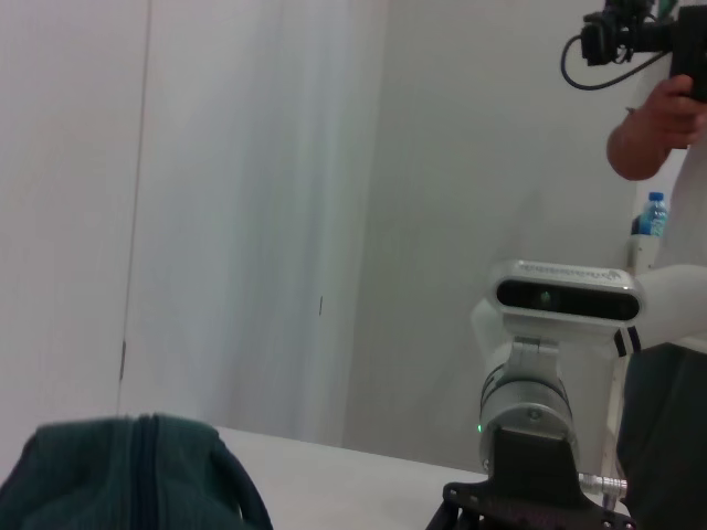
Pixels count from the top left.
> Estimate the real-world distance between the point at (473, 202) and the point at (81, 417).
Approximately 1.31 meters
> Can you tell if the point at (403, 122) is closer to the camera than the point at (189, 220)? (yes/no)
No
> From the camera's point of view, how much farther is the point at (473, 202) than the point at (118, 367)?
Approximately 1.06 meters
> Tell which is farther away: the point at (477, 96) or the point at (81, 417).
The point at (477, 96)
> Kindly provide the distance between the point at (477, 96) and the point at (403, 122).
Approximately 0.20 meters
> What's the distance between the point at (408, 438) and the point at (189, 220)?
Approximately 1.15 meters
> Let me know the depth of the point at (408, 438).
Approximately 1.81 meters
